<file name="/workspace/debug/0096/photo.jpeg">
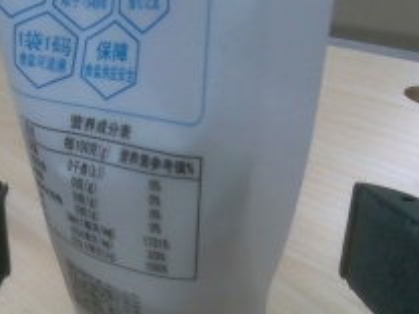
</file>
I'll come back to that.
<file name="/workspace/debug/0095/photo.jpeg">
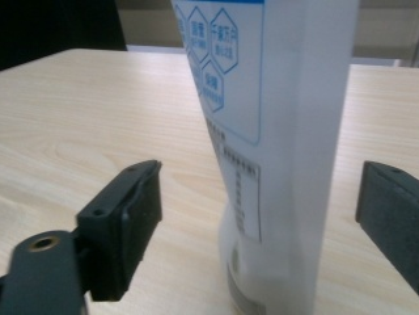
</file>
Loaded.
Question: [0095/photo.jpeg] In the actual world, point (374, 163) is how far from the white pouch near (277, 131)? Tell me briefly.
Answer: Approximately 1.9 inches.

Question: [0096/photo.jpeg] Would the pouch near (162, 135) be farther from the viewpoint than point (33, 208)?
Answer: no

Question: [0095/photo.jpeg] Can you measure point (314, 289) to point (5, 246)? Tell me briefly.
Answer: My estimate is 8.6 inches.

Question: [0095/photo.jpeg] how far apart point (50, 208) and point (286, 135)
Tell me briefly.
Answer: Looks like 9.4 inches.

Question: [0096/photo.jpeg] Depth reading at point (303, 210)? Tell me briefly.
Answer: Roughly 9.9 inches.

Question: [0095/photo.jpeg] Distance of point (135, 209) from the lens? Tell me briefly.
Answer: I'd say 3.1 inches.

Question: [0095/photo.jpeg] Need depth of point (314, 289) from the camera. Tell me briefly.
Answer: It's 3.8 inches away.

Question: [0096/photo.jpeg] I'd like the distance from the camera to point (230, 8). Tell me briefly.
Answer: The depth is 2.6 inches.

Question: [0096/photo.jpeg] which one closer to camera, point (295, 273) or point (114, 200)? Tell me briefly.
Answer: Point (114, 200) sits closer.

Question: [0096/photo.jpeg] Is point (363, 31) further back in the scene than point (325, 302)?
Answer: yes

